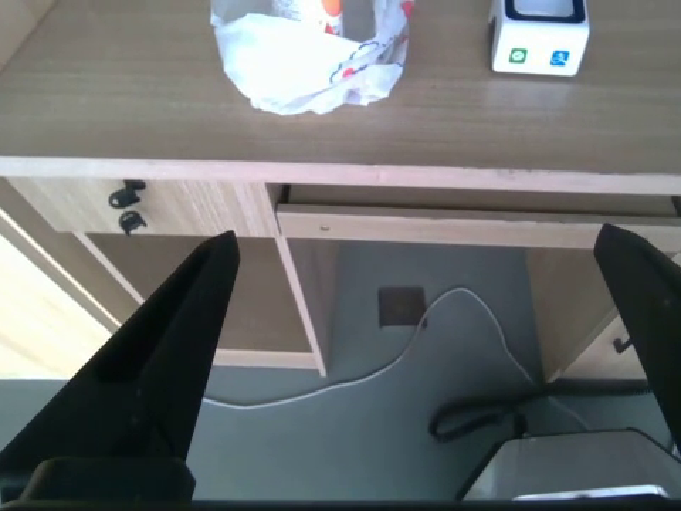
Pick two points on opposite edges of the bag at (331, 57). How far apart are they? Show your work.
Actual size ≈ 19.2 cm
Edges: (222, 57), (405, 57)
Apparent size = 405 - 222 = 183 px
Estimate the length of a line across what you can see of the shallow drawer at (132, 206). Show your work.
Actual size ≈ 29.0 cm
Edges: (32, 204), (272, 210)
Apparent size = sqrt((272 - 32)^2 + (210 - 204)^2) = 240 px
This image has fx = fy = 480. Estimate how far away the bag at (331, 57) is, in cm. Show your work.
Distance = focal length * actual size / apparent size = 480 * 19.2 / 183 = 50.4 cm
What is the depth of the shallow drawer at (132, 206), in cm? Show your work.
Distance = focal length * actual size / apparent size = 480 * 29.0 / 240 = 58.0 cm
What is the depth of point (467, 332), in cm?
115.2
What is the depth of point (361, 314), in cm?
118.3
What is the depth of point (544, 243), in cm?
58.9
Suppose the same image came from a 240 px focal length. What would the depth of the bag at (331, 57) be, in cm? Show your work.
Distance = focal length * actual size / apparent size = 240 * 19.2 / 183 = 25.2 cm
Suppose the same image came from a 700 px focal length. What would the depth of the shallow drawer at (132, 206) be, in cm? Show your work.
Distance = focal length * actual size / apparent size = 700 * 29.0 / 240 = 84.6 cm
